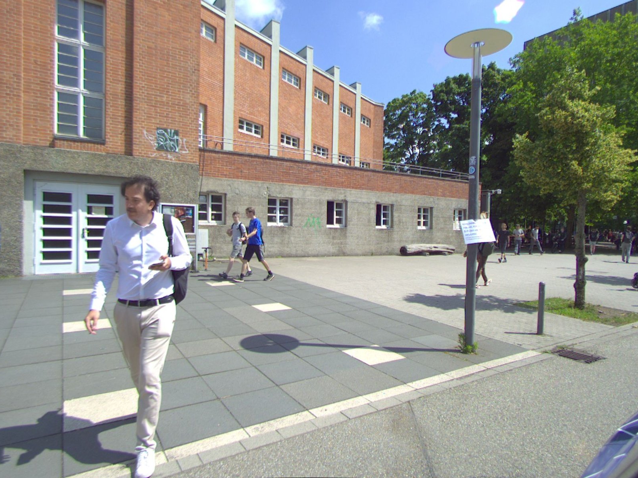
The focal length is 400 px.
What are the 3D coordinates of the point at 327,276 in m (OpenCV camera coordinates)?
(0.23, 1.03, 11.35)

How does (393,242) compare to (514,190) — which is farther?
(514,190)

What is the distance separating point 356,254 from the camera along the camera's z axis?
18775mm

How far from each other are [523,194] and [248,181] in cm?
2376

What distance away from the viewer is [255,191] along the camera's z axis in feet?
52.0

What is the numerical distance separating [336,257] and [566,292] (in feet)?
29.9

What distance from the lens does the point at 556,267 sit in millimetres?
16441

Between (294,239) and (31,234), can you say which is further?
(294,239)

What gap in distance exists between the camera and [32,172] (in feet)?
31.7

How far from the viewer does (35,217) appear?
9819 millimetres

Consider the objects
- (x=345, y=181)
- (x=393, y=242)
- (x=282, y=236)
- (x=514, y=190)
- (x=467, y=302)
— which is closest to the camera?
(x=467, y=302)

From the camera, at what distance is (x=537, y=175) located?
26.9ft

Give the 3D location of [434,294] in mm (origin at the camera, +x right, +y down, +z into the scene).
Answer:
(2619, 1205, 9030)

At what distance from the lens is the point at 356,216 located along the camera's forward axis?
1876 cm

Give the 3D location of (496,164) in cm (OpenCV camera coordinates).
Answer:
(1653, -668, 3717)

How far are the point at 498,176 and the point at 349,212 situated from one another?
24.0 meters

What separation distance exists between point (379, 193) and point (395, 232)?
214 cm

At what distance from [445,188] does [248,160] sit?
38.9 ft

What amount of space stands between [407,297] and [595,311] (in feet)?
11.8

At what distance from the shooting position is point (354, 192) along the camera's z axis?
61.1 ft

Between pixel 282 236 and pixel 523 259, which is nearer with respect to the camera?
pixel 282 236

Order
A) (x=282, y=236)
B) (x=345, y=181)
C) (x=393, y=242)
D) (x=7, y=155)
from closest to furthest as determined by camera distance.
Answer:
(x=7, y=155), (x=282, y=236), (x=345, y=181), (x=393, y=242)

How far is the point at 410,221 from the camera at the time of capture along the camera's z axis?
20.7 m
